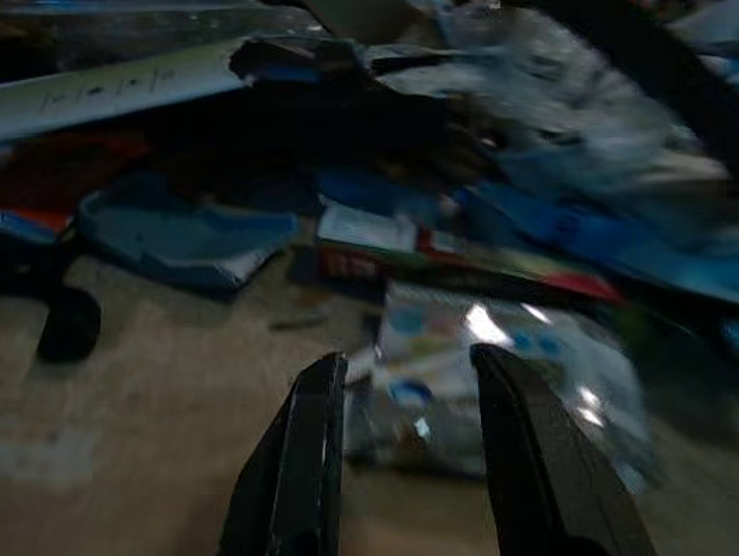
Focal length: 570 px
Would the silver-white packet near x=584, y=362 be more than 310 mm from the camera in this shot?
No.
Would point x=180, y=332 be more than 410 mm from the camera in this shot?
No.
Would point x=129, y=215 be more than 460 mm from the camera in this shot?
No.
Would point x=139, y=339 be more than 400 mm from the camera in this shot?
No.
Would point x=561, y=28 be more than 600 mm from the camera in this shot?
No.
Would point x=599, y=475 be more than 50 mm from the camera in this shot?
Yes.
